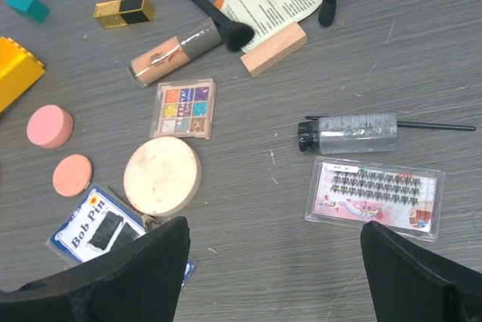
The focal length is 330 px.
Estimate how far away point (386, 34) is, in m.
0.356
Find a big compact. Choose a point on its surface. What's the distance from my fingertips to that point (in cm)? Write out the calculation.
Where the fingertips would meet: at (273, 228), depth ≈ 14.9 cm
Big compact: at (163, 175), depth ≈ 35.8 cm
Ahead = object depth - fingertip depth = 35.8 - 14.9 = 20.9 cm
Right of the fingertips ≈ -12.4 cm
Down from the fingertips ≈ -3.2 cm
Distance = √(ahead² + right² + down²) = √(20.9² + (-12.4)² + (-3.2)²) = 24.5 cm
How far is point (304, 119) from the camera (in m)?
0.352
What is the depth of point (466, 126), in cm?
31.1
